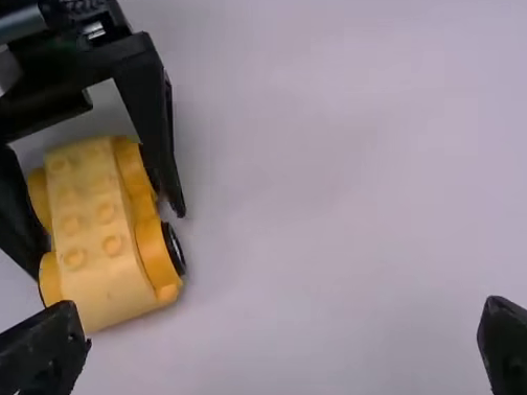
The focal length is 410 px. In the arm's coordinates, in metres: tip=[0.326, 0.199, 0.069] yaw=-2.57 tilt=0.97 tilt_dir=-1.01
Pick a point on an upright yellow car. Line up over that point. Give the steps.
Upright yellow car: pixel (95, 231)
Where the gripper would land: (279, 363)
Error right in the image ≈ -0.079 m
Error up in the image ≈ 0.049 m
Image right, in the arm's axes = (cos(yaw), sin(yaw)) = (cos(-2.57), sin(-2.57)) = (-0.841, -0.541)
Image up, in the arm's axes = (-sin(yaw), cos(yaw)) = (0.541, -0.841)
Move = error right · image right + error up · image up = -0.079 · (-0.841, -0.541) + 0.049 · (0.541, -0.841) = (0.093, 0.002) m
Target = tip + move = (0.326, 0.199) + (0.093, 0.002) = (0.419, 0.201) m
Distance to move = √(0.093² + 0.002²) = 0.093 m
Already lined up (within 0.02 m)? 0.093 ≥ 0.02, so no
